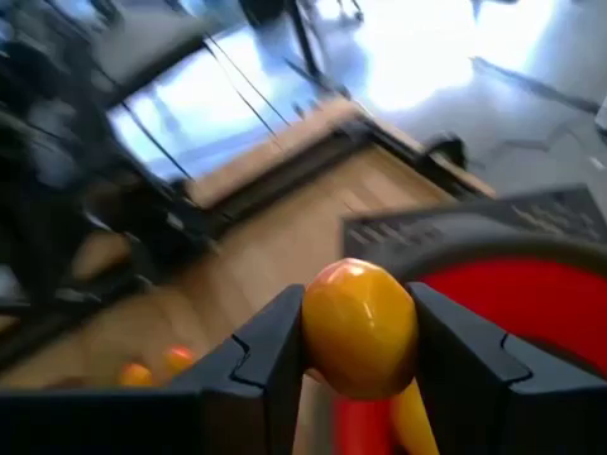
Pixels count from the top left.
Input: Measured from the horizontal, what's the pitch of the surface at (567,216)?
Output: 3 deg
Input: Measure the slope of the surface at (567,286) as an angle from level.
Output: 65 deg
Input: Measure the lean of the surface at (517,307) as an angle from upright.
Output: 30 deg
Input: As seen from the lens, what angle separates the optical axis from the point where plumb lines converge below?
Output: 42 deg
